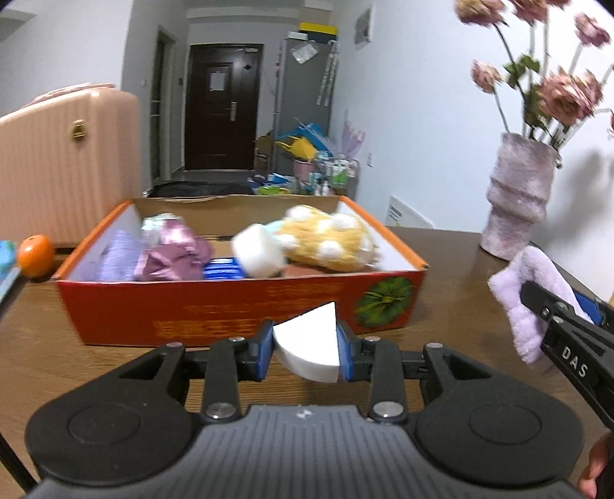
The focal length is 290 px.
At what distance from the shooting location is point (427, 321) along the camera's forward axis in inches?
11.18

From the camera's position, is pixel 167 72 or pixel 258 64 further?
pixel 258 64

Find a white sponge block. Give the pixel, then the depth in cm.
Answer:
(258,250), 28.5 cm

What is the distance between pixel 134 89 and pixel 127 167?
2632 mm

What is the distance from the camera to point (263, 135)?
4198 millimetres

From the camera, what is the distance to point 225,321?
0.213 meters

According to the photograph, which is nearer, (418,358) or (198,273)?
(418,358)

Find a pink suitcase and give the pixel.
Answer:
(65,161)

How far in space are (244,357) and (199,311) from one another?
0.386ft

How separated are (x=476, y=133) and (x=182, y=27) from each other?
4163mm

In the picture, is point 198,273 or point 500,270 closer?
point 198,273

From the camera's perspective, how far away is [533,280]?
6.26 inches

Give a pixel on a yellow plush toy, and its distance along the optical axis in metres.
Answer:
(326, 238), 0.259 metres

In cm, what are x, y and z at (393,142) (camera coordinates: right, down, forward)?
(46.6, -60.5, 139.4)

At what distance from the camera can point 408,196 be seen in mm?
1267

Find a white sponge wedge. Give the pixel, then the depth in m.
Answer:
[307,341], 0.129 m

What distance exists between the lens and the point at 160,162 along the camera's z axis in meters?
3.330

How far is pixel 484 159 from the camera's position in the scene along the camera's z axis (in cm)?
76.4

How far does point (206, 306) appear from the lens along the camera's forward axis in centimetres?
20.1

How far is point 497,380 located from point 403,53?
5.329 ft

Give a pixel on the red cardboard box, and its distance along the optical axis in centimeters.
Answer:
(238, 311), 21.1 centimeters

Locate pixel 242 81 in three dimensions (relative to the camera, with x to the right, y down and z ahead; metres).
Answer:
(-0.964, -2.657, 3.721)
